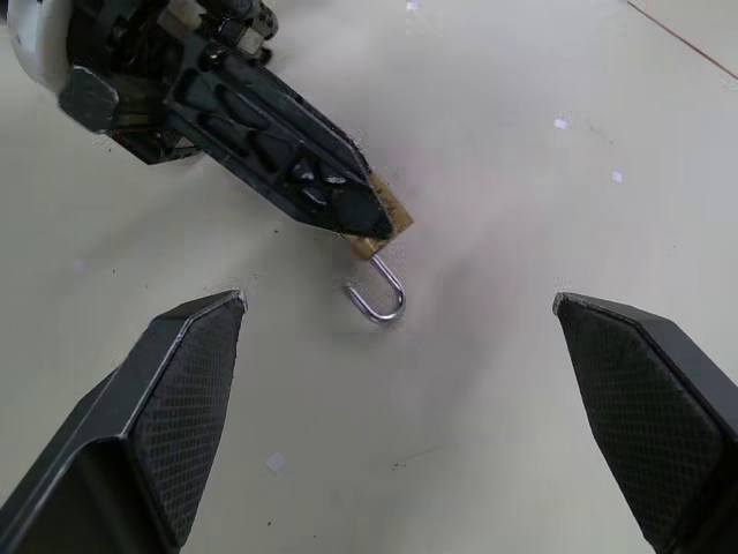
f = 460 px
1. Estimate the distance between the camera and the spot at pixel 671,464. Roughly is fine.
approximately 6 cm
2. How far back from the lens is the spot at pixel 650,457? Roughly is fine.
approximately 7 cm
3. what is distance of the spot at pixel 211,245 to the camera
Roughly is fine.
approximately 15 cm
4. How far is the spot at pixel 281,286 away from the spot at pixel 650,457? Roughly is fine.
approximately 11 cm
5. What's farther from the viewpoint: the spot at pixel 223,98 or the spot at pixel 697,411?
the spot at pixel 223,98
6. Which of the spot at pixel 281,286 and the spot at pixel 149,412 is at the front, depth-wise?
the spot at pixel 149,412
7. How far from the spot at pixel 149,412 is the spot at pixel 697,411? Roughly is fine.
approximately 7 cm
